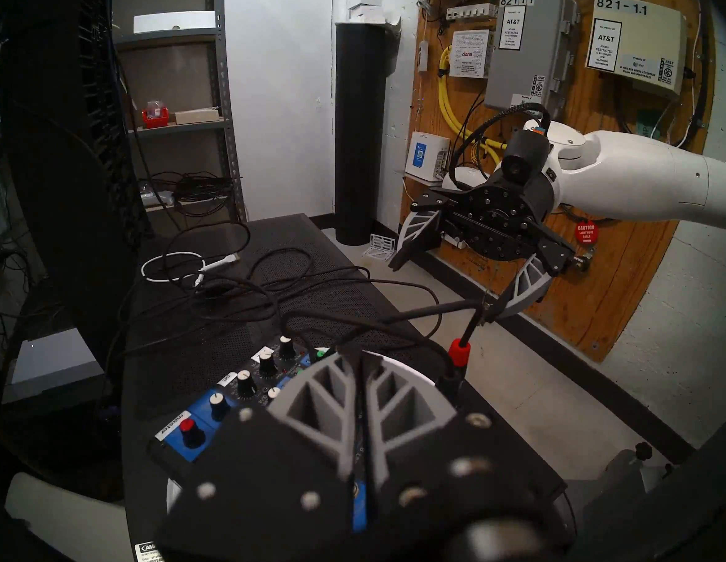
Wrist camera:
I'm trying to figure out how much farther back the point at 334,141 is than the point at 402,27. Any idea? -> approximately 39 cm
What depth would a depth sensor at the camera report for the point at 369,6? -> approximately 126 cm
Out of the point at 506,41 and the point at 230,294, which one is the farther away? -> the point at 506,41
